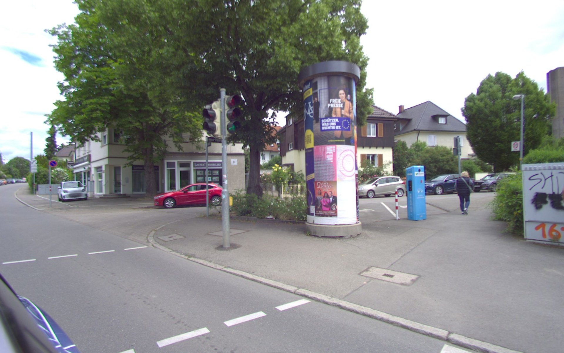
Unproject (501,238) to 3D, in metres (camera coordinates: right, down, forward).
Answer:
(5.35, 1.46, 7.01)

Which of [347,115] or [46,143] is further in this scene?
[46,143]

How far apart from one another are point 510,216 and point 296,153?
21.6 meters

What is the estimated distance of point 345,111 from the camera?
282 inches

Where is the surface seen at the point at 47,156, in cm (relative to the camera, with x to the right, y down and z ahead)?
(-5963, -475, 7599)

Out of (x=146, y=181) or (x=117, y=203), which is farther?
(x=146, y=181)

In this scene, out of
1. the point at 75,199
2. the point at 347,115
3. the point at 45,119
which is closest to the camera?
the point at 347,115

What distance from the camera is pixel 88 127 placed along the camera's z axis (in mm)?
17073

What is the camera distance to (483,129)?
29.5m

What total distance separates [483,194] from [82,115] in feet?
104

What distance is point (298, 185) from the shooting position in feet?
92.1

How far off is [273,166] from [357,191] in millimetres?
38681

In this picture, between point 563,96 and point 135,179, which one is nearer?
point 135,179

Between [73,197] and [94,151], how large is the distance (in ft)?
19.6

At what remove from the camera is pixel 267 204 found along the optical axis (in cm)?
1129

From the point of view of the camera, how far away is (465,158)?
1529 inches

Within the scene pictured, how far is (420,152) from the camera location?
29614mm

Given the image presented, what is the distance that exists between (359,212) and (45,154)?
9296cm

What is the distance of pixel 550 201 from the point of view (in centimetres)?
595

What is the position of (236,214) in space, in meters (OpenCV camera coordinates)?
(-1.56, 1.42, 11.01)

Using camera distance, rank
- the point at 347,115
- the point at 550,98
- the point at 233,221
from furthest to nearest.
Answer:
the point at 550,98 → the point at 233,221 → the point at 347,115

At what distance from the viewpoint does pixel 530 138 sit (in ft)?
91.5

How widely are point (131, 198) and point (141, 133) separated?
6.94 meters
